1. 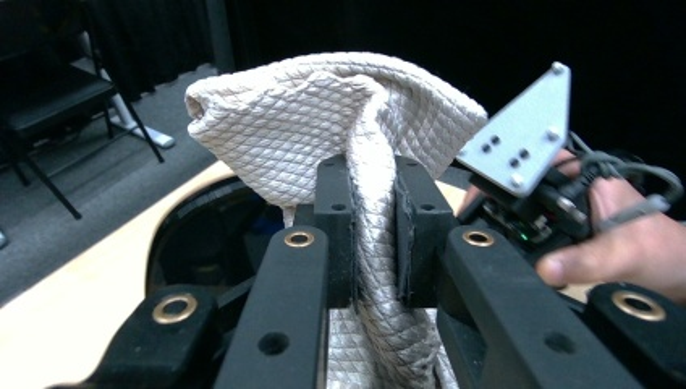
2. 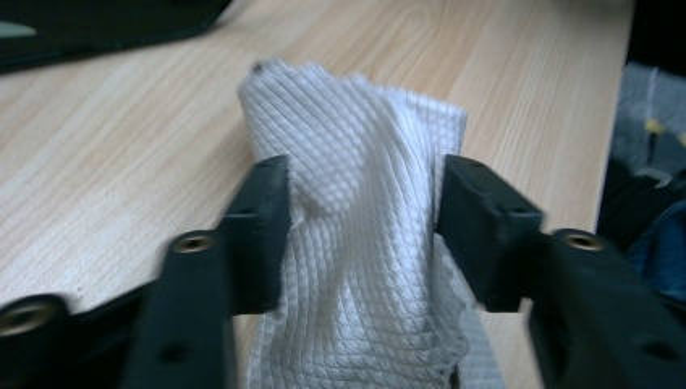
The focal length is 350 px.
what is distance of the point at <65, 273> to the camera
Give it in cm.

approximately 11.0 cm

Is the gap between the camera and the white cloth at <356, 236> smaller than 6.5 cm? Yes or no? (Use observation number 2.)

no

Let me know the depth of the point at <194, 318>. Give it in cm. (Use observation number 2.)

approximately 5.1 cm

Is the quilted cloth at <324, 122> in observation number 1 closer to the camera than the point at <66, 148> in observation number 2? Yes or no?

yes

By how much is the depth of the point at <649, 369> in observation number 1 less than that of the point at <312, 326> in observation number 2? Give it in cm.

4.0 cm

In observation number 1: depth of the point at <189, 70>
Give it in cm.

approximately 231.5 cm

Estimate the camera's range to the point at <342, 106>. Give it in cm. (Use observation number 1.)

approximately 9.4 cm

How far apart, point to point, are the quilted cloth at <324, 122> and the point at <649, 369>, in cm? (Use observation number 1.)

approximately 8.1 cm

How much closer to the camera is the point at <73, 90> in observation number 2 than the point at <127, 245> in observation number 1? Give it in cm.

31.2 cm

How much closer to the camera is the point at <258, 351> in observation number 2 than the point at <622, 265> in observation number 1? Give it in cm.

10.3 cm

